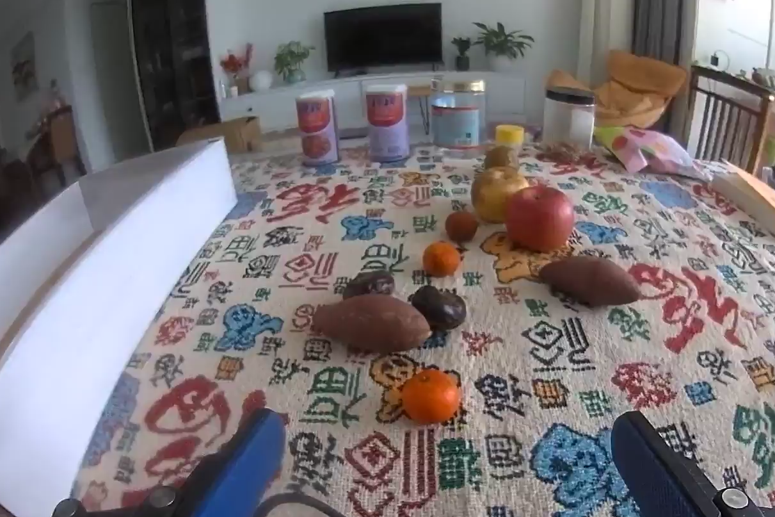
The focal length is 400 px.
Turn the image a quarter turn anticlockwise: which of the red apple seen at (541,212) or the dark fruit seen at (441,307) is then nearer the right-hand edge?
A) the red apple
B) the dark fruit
B
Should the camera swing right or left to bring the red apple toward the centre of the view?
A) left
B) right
B
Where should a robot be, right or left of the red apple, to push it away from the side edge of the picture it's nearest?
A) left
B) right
B
